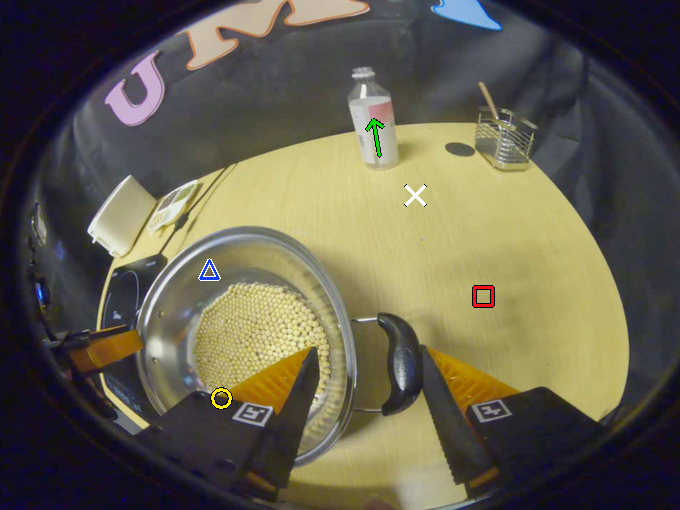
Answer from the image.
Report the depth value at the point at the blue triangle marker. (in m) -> 0.241 m
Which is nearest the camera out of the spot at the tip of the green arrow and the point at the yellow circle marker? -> the point at the yellow circle marker
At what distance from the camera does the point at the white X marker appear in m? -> 0.301 m
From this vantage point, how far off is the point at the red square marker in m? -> 0.200 m
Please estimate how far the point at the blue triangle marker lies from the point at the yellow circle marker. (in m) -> 0.206 m
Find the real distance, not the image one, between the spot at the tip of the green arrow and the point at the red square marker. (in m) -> 0.295 m
